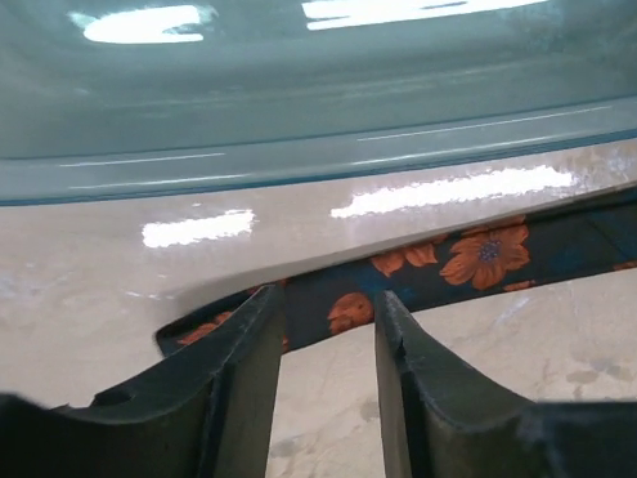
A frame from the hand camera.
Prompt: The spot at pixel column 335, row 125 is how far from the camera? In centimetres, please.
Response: About 22.9 cm

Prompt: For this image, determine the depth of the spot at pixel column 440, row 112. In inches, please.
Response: About 9.0 in

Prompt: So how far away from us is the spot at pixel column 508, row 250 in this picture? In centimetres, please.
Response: About 23.8 cm

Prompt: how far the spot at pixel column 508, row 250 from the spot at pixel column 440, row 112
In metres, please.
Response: About 0.074 m

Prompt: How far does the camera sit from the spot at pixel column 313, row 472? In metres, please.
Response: About 0.294 m

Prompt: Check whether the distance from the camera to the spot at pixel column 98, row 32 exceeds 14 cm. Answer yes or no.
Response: Yes

